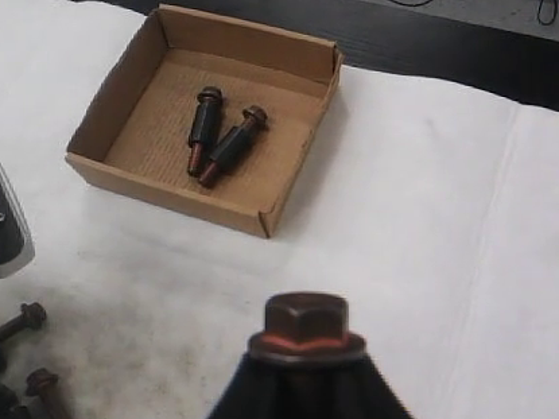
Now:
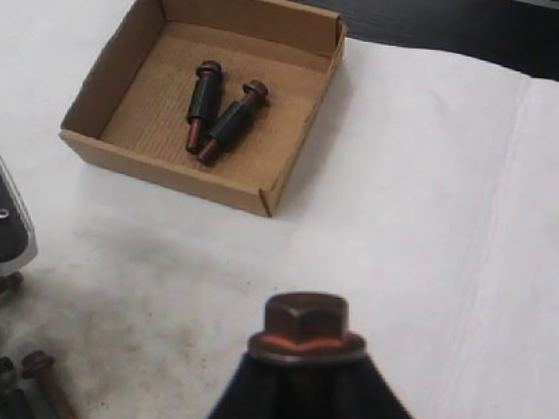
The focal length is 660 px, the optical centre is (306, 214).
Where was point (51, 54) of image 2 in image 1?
[56, 79]
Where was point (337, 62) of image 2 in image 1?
[333, 89]
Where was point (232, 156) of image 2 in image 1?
[232, 179]
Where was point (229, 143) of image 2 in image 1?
[229, 166]
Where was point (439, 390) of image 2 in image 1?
[433, 407]
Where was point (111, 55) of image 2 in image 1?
[115, 81]
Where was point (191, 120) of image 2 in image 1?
[193, 144]
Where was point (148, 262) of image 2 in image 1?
[150, 282]
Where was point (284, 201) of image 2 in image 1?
[283, 223]
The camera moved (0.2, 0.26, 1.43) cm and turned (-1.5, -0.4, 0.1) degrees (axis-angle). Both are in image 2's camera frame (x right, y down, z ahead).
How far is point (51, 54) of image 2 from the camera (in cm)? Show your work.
In image 1: (56, 79)
Lens distortion: small
Corrected for the turn = (56, 79) rotated by (1.5, 0.4, -0.1) degrees = (60, 62)
Shift in x = 60 - 51 = 9 px, too small to triangulate
Depth ~ 53.6 cm
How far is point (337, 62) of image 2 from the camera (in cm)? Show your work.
In image 1: (333, 89)
Lens distortion: small
Corrected for the turn = (333, 89) rotated by (1.5, 0.4, -0.1) degrees = (338, 71)
Shift in y = 71 - 62 = 9 px, too small to triangulate
Depth ~ 47.7 cm
